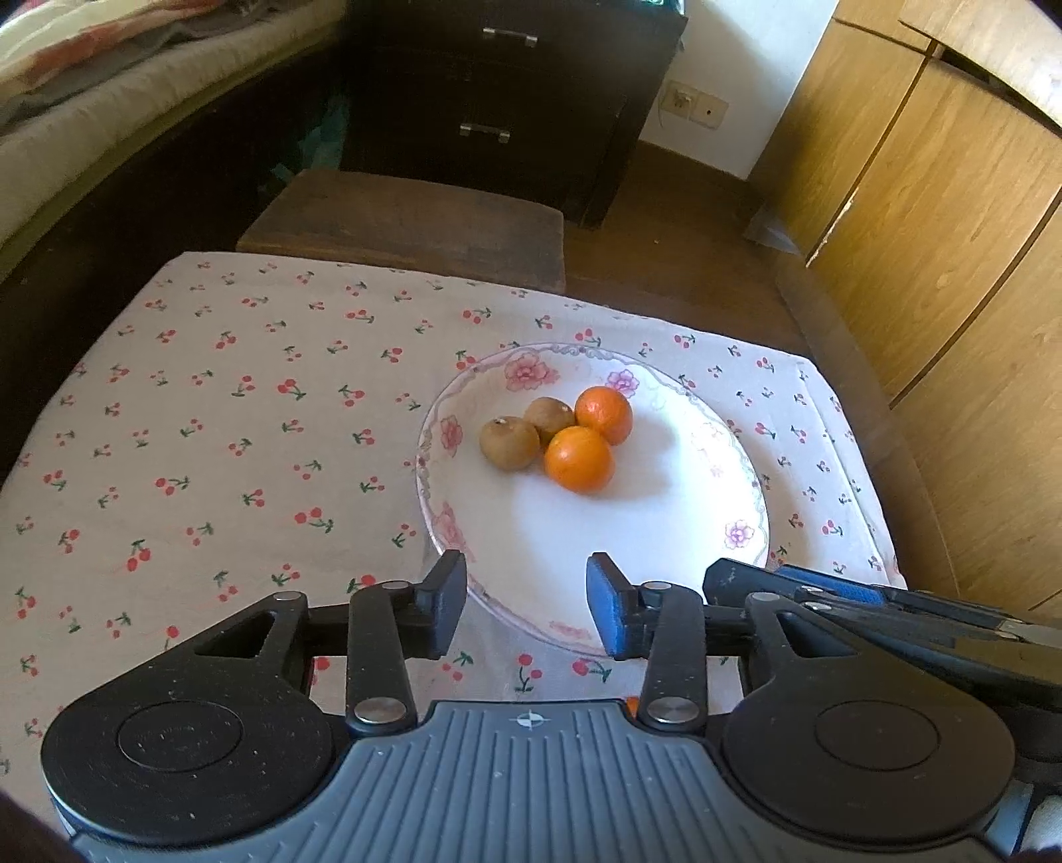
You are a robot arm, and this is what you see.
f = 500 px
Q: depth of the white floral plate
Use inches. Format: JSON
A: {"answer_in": 10.7}
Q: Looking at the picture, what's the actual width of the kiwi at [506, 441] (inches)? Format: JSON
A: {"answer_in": 1.2}
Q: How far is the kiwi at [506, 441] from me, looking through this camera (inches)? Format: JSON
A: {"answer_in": 9.7}
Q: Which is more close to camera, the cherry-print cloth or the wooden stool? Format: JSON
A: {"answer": "cherry-print cloth"}
